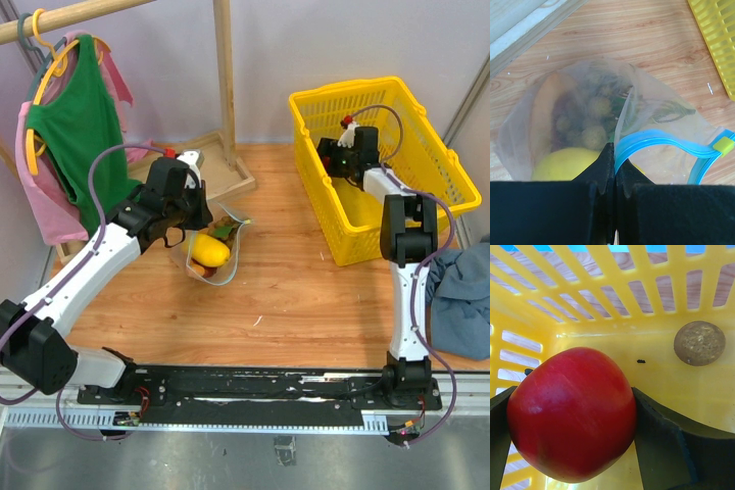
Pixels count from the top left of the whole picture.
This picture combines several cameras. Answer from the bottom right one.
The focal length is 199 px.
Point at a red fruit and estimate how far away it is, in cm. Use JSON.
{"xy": [572, 413], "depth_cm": 9.0}
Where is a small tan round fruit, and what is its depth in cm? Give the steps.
Location: (699, 343)
Opposite edges: (682, 326), (716, 360)
Size in the image = √((716 - 682)² + (360 - 326)²) = 48 px
Real size ≈ 2.8 cm
Distance from the camera = focal length · real size / size in the image = 199 · 2.8 / 48 = 11.6 cm
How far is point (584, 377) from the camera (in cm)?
9.8
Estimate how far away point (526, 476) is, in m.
0.166
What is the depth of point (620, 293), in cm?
11.8
